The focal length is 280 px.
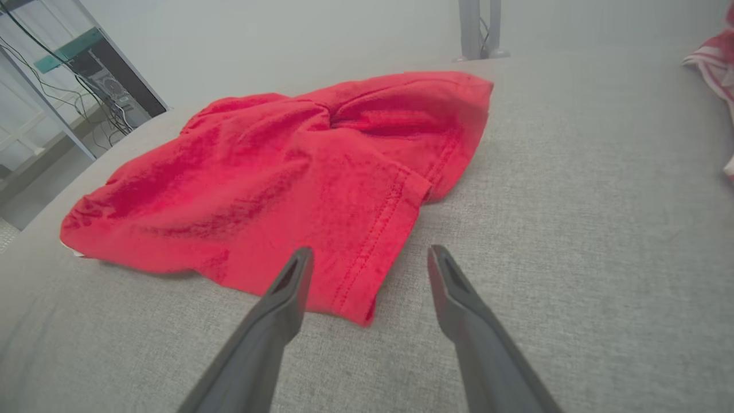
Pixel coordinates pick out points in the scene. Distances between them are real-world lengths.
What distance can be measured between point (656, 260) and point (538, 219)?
50mm

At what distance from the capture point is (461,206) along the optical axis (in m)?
0.165

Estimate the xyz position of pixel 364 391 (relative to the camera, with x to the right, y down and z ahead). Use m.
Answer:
(-0.001, 0.073, 0.126)

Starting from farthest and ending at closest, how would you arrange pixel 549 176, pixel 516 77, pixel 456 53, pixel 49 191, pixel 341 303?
1. pixel 49 191
2. pixel 456 53
3. pixel 516 77
4. pixel 549 176
5. pixel 341 303

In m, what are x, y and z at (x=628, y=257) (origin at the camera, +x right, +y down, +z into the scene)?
(0.118, 0.013, 0.123)

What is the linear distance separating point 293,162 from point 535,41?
57.4 cm

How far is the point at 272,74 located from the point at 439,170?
2.334ft

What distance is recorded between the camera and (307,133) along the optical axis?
6.14 inches

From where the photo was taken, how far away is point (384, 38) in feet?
1.856

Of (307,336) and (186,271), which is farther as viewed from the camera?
(186,271)

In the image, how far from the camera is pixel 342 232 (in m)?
0.146

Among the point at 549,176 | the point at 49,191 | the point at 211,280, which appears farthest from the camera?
the point at 49,191

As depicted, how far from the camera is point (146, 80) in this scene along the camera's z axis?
2.783 feet

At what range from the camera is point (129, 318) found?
7.78 inches

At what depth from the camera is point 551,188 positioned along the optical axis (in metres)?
0.156

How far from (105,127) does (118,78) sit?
376 mm

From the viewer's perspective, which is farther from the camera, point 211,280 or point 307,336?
point 211,280

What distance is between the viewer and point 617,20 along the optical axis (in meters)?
0.429

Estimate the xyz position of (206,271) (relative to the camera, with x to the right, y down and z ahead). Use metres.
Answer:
(-0.106, 0.028, 0.186)

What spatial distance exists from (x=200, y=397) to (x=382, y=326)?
9.6cm

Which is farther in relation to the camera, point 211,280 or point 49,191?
point 49,191

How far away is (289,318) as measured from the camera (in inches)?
3.16

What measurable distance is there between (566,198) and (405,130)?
0.315 feet
